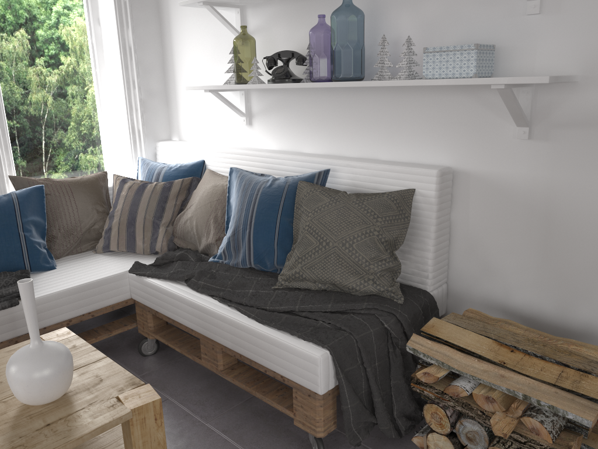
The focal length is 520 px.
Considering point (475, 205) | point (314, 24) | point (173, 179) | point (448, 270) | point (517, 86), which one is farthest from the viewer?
point (173, 179)

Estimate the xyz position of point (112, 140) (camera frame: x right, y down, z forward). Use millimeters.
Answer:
(-1209, -547, 3356)

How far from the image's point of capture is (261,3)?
101 inches

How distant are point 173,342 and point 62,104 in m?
1.73

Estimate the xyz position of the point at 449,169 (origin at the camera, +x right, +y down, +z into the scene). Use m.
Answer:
(0.59, -0.21, 2.01)

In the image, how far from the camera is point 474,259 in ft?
6.78

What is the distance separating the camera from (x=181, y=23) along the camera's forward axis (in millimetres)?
3054

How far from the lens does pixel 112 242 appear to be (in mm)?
2637

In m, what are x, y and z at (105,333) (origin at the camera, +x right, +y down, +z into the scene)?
(-0.90, 0.51, 2.40)

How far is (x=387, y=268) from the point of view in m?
1.90

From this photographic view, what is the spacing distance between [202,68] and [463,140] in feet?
5.50

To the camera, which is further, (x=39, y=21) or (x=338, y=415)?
(x=39, y=21)

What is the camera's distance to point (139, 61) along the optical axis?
10.3ft

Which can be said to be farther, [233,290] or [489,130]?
[233,290]

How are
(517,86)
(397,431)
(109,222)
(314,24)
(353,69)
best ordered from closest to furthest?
1. (517,86)
2. (397,431)
3. (314,24)
4. (109,222)
5. (353,69)

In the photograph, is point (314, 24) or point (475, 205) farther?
point (314, 24)

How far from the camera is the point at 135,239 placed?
2.63m

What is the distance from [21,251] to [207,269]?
89 cm

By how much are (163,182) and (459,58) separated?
168 centimetres

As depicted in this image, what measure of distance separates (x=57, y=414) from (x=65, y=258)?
1492mm

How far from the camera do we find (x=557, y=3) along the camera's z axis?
1.67 meters

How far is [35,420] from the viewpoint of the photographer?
125 centimetres

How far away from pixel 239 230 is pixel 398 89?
2.94 feet
